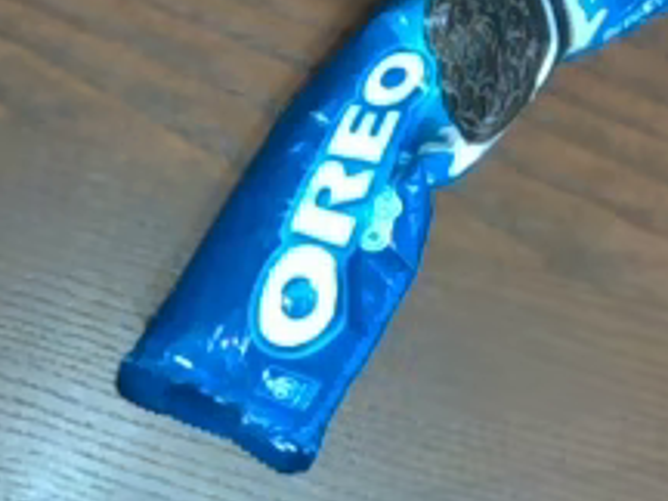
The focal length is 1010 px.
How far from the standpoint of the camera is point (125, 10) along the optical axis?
287 millimetres

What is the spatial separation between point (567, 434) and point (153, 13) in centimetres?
17.5

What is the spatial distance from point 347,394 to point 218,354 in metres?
0.046

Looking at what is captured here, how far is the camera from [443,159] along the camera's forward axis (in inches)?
10.49

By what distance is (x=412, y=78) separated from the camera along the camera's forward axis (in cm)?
26.2

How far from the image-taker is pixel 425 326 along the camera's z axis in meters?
0.300

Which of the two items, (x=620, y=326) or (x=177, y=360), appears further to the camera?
(x=620, y=326)

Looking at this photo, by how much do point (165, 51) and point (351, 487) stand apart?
0.140 meters

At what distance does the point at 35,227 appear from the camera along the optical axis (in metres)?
0.294

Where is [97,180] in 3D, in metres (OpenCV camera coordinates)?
(-0.069, -0.021, 0.293)

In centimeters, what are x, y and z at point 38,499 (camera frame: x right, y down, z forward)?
(-8.8, 7.4, 30.4)

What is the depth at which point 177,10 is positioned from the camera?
0.287 meters

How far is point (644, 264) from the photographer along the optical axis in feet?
0.983

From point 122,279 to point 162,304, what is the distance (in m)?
0.014

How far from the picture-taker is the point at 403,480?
12.05 inches

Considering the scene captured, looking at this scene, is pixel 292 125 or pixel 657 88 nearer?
pixel 292 125

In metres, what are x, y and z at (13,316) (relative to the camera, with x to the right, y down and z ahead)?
(-0.094, 0.019, 0.297)

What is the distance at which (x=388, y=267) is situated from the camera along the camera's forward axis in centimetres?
27.3

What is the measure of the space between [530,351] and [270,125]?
10.2 cm

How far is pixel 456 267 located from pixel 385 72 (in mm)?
66
